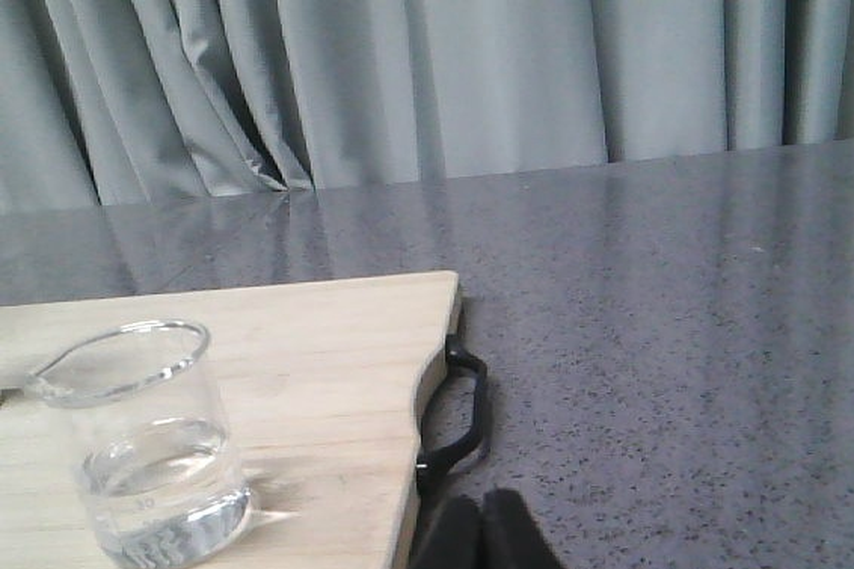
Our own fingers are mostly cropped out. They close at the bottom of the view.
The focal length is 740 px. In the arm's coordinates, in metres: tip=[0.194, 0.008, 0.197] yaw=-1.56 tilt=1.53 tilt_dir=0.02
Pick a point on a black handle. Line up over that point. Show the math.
Black handle: at (456, 409)
Where the gripper would land: below the image
Offset right in the image ≈ -0.024 m
Offset up in the image ≈ 0.185 m
Image right, in the arm's axes = (cos(yaw), sin(yaw)) = (cos(-1.56), sin(-1.56)) = (0.011, -1.000)
Image up, in the arm's axes = (-sin(yaw), cos(yaw)) = (1.000, 0.011)
Move = offset right * image right + offset up * image up = -0.024 * (0.011, -1.000) + 0.185 * (1.000, 0.011) = (0.185, 0.026) m
Goal = tip + move = (0.194, 0.008) + (0.185, 0.026) = (0.379, 0.034) m
Distance to move = sqrt(0.185^2 + 0.026^2) = 0.187 m
Lined up before moving (within 0.02 m)? 0.187 >= 0.02, so no
